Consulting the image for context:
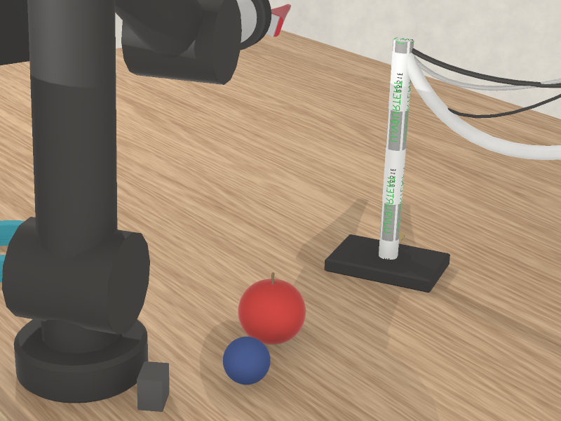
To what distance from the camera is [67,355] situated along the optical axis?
2.829 ft

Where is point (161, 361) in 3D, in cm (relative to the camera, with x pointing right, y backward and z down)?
(-10.3, -92.5, 13.1)

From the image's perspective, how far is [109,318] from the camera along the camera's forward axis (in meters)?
0.832

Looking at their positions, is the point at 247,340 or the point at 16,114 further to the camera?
the point at 16,114

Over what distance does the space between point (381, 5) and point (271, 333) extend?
2.746 meters

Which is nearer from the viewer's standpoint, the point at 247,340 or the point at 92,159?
the point at 92,159

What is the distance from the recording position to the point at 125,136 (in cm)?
147.8

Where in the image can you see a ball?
(246, 360)

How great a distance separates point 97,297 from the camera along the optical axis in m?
0.826

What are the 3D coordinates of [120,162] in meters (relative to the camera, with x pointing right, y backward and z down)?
(-0.206, -1.382, -0.062)

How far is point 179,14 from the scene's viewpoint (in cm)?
93.3

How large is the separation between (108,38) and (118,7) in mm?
103

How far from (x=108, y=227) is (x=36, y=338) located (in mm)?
122

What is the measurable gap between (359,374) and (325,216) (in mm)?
346

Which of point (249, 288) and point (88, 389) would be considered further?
point (249, 288)

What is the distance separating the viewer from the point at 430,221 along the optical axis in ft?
4.029

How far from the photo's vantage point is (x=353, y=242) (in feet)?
3.711

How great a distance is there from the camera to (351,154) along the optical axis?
4.709 ft
